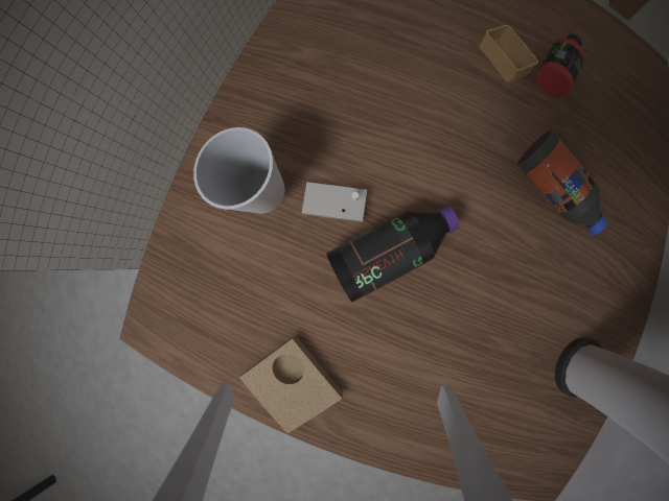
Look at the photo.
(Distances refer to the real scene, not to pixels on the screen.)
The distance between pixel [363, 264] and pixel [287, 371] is 17.7 cm.
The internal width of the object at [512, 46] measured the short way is 4.8 cm.
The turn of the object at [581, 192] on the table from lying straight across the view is 45°.
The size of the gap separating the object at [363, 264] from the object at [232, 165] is 8.5 cm.
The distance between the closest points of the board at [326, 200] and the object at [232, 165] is 2.7 cm.
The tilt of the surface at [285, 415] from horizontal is 0°.
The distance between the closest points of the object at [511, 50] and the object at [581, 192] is 9.8 cm.
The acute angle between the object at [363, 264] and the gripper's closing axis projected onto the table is 28°.
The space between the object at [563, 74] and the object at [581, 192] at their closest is 9.6 cm.
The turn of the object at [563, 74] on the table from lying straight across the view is 53°.
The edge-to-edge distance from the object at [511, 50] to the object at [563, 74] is 0.8 cm.
